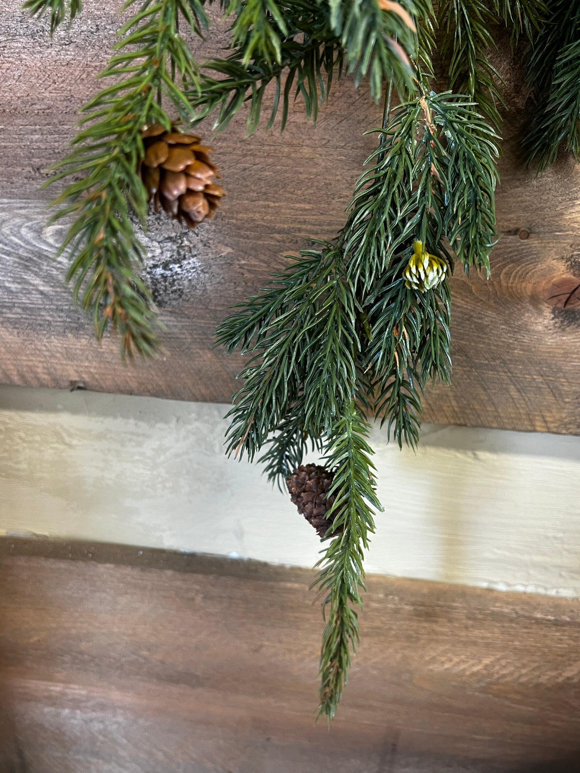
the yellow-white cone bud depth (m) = 0.28
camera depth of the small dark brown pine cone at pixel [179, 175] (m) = 0.24
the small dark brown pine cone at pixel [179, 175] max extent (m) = 0.04
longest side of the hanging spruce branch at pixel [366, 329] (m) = 0.26
